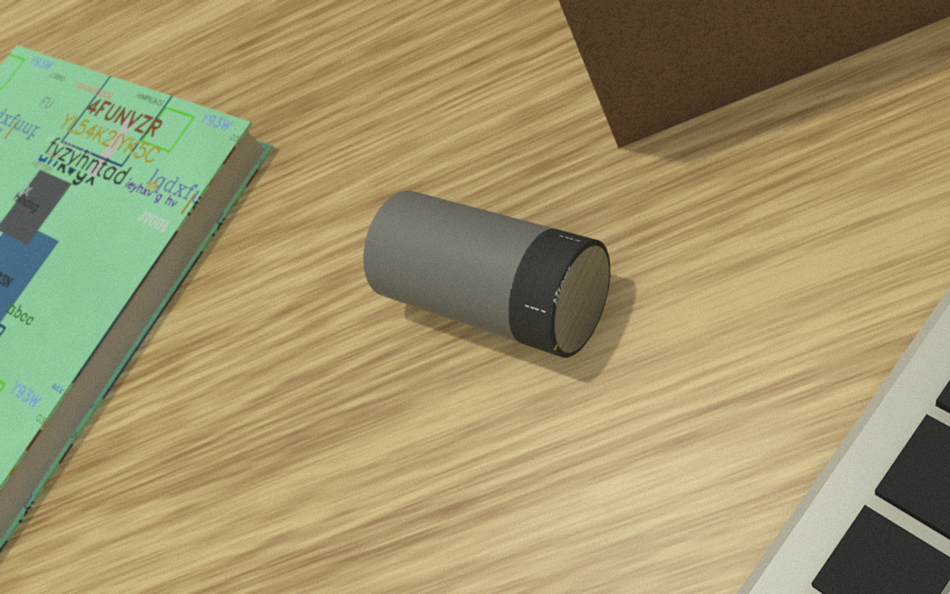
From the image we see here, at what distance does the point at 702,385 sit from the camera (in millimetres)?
193

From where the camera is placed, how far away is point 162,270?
0.255m

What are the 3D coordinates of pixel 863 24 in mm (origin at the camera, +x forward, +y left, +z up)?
(207, -86, 60)

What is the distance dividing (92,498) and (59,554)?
0.050 ft

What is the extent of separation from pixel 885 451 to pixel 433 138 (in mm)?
140

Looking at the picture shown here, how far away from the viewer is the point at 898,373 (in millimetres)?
166

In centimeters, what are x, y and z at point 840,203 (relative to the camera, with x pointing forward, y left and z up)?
(20.0, -7.8, 2.0)

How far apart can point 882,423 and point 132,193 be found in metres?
0.205

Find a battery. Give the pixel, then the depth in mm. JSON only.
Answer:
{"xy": [488, 271], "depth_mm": 194}

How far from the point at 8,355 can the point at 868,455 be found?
0.712 feet

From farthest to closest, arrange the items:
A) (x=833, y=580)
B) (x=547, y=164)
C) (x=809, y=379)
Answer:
(x=547, y=164), (x=809, y=379), (x=833, y=580)

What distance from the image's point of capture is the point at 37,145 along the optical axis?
11.55 inches

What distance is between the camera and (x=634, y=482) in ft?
0.619

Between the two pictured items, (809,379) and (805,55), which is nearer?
(809,379)

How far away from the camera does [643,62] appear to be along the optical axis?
204mm

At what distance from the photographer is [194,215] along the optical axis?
0.258m

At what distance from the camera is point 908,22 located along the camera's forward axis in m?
0.209

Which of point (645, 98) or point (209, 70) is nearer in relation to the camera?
point (645, 98)
